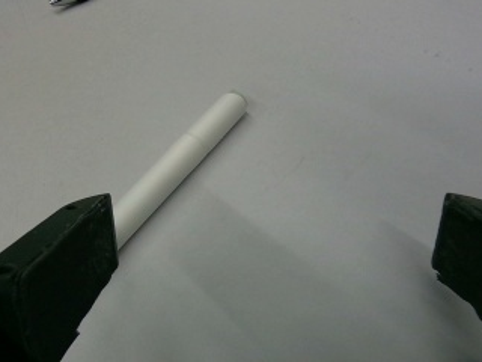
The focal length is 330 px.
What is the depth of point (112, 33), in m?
0.197
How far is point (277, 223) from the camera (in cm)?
12.1
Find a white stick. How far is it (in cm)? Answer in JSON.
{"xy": [183, 157], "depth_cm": 13.6}
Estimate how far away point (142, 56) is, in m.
0.181
